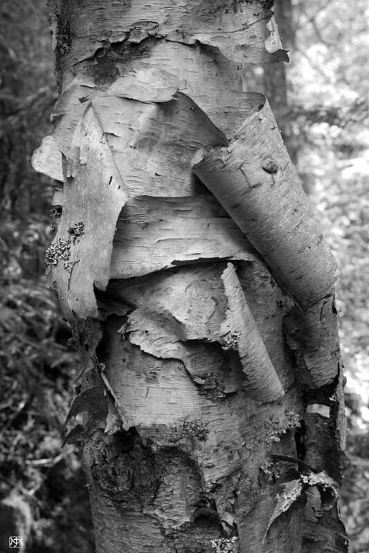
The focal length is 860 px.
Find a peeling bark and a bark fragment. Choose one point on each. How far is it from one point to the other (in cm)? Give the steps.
Peeling bark: pixel (270, 206), depth ~ 99.3 cm
Bark fragment: pixel (91, 213), depth ~ 97.0 cm
Offset in the image plane ~ 20.6 cm
Depth offset = 99.3 - 97.0 = 2.3 cm
Straight-line distance = sqrt(offset in the image plane**2 + depth offset**2) = sqrt(20.6**2 + 2.3**2) = 20.7 cm
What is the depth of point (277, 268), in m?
1.028
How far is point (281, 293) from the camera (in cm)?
107.0
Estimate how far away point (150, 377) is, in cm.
99.4
